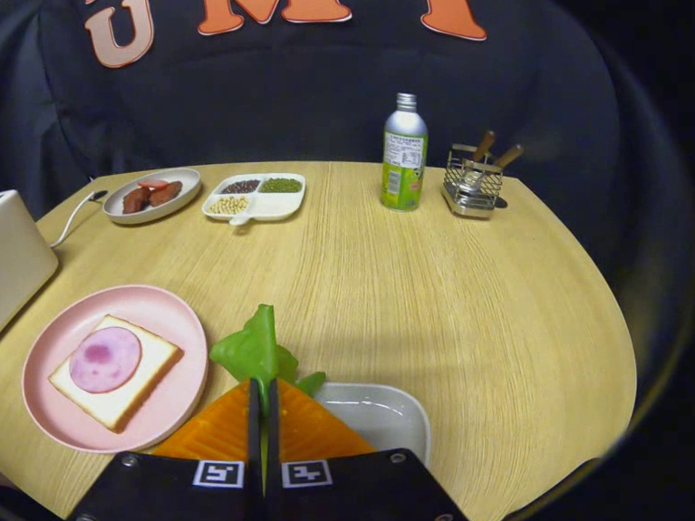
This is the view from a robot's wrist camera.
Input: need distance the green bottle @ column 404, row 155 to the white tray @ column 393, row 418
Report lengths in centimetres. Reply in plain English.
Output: About 34.5 cm, straight-line.
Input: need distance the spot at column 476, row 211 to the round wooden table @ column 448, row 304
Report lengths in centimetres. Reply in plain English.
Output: About 20.1 cm, straight-line.
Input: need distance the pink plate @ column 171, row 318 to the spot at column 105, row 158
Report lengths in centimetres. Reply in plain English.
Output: About 101.7 cm, straight-line.
